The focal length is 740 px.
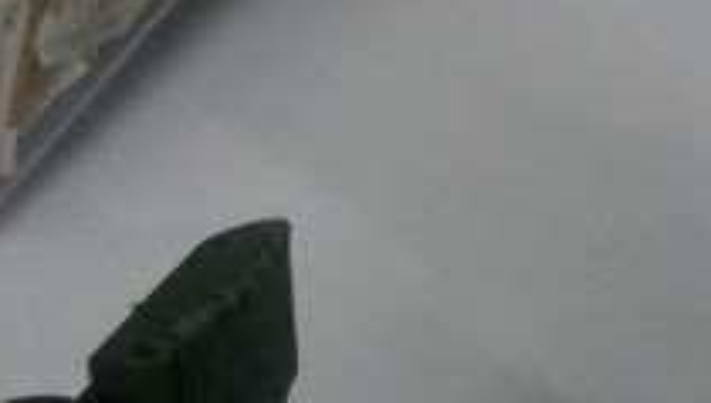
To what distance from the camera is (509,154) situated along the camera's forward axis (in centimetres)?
17.4

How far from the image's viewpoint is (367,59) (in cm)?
19.6

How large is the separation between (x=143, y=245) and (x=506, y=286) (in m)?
0.082

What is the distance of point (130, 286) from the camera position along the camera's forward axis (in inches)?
6.62

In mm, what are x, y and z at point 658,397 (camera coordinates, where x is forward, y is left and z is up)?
(138, -60, -39)

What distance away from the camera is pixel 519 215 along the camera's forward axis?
165 mm

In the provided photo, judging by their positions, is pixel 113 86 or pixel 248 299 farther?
pixel 113 86

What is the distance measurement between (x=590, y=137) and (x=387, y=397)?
0.262 ft

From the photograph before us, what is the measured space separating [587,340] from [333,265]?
57 mm

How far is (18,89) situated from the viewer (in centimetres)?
17.0

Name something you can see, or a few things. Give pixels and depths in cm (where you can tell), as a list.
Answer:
- clear tray (110, 89)
- white table (624, 25): 19.2 cm

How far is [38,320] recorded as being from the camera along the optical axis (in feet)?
0.547

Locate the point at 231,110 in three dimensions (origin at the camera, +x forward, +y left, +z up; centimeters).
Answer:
(19.2, 3.0, 2.3)

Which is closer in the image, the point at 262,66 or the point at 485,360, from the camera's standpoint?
the point at 485,360

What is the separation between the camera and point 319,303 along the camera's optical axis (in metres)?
0.160

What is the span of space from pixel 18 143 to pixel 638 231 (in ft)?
0.460

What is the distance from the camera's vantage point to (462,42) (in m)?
0.196
